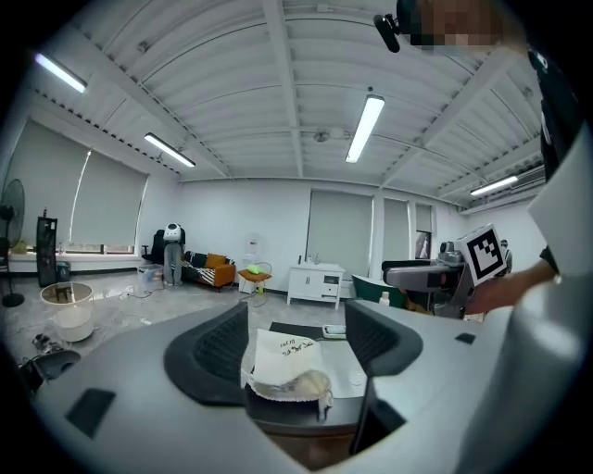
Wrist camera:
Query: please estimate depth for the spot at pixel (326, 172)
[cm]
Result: 289.5 centimetres
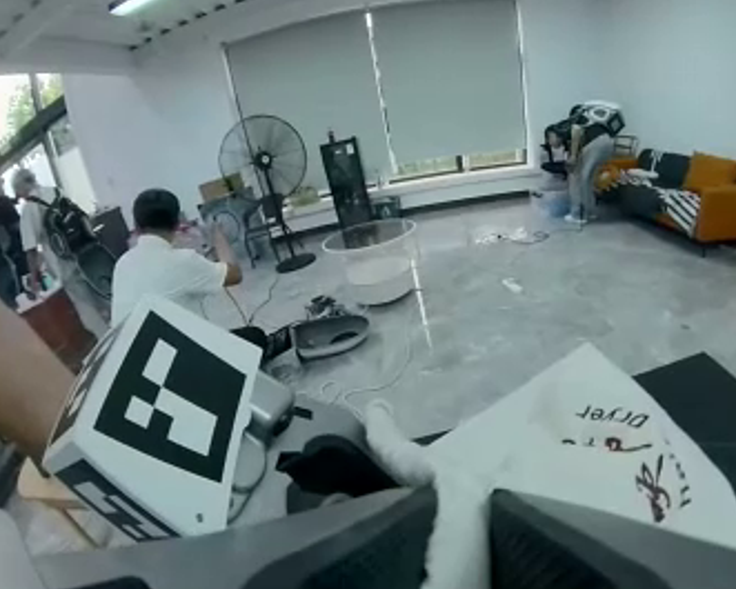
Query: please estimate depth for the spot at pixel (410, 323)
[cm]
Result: 192.5 centimetres
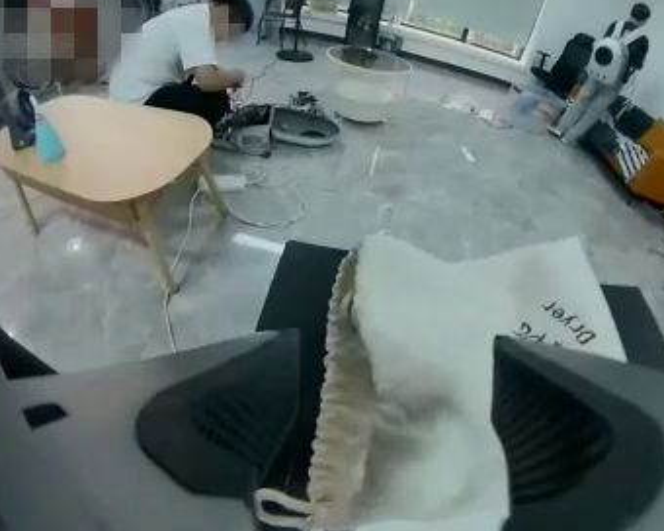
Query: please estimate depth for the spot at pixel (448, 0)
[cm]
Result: 256.0 centimetres
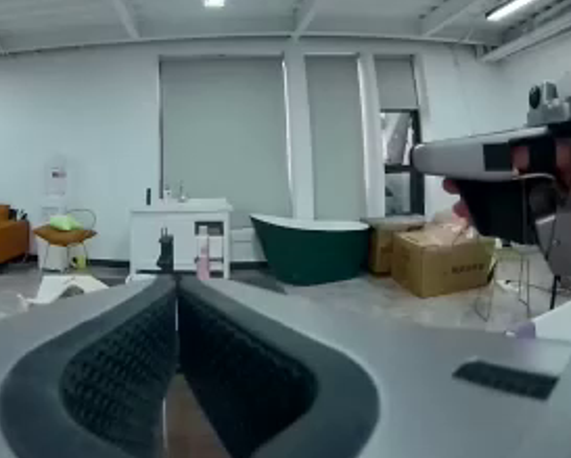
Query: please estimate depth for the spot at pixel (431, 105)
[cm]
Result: 401.2 centimetres
